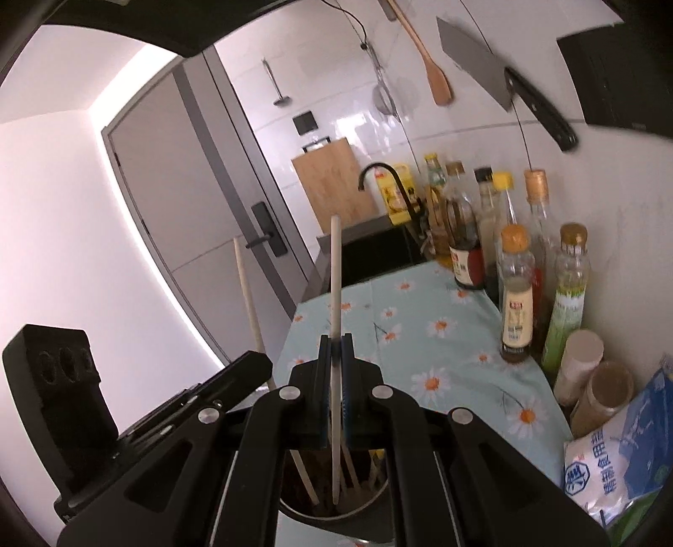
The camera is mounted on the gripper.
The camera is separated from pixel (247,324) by 147.7 cm.
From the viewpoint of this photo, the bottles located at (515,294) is 26.1 cm away.
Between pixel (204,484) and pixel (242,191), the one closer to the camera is pixel (204,484).
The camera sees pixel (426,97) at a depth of 51.1 cm.
